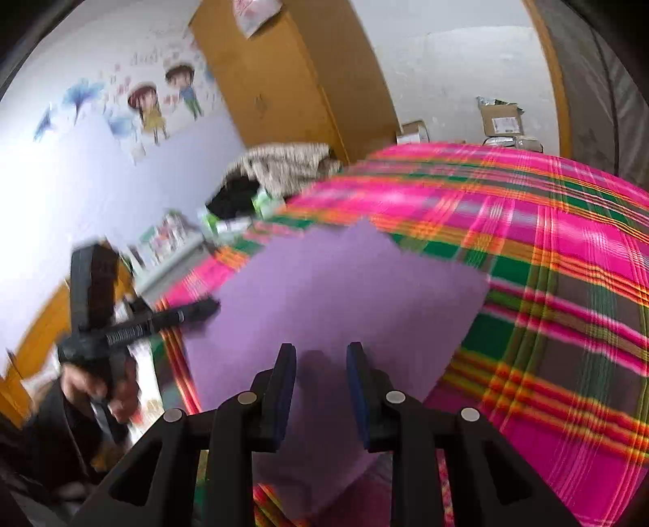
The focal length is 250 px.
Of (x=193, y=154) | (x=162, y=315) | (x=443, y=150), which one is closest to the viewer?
(x=162, y=315)

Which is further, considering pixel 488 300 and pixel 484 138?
pixel 484 138

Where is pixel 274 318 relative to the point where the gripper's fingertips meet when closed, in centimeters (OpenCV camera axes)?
(-3.8, -1.0, 6.3)

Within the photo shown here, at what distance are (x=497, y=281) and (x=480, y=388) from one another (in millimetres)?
99

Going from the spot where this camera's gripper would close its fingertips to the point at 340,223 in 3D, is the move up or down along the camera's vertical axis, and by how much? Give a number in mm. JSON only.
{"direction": "up", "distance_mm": 121}

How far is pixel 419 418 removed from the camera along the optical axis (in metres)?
0.069

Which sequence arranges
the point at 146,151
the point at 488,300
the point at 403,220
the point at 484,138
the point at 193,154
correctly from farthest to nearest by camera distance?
the point at 193,154 → the point at 146,151 → the point at 484,138 → the point at 403,220 → the point at 488,300

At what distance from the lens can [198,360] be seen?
0.185 meters

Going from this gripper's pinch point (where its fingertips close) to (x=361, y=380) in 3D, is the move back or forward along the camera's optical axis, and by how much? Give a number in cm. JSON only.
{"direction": "back", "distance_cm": 3.5}

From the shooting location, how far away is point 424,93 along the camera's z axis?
971 millimetres

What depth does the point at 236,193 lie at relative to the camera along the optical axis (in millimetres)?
914

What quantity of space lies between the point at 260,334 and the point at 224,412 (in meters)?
0.116

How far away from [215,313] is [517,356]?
0.254 m

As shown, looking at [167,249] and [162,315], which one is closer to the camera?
[162,315]

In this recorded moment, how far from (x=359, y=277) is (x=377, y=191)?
0.246 metres

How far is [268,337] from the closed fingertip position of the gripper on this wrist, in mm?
64

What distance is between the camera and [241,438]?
59 millimetres

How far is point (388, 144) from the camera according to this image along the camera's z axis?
121.2 cm

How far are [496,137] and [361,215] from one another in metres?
1.042

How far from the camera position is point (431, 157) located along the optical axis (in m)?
0.444

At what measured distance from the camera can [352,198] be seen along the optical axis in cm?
39.0

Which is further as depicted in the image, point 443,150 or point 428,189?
point 443,150

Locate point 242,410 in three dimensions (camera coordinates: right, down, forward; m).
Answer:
(-0.026, 0.041, 0.071)

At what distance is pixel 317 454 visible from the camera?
0.356ft

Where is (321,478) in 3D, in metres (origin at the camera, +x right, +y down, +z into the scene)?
(0.000, 0.101, 0.101)

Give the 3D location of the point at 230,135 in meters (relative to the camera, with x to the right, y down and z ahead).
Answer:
(-0.609, -0.996, 1.365)

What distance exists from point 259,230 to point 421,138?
46.46 inches
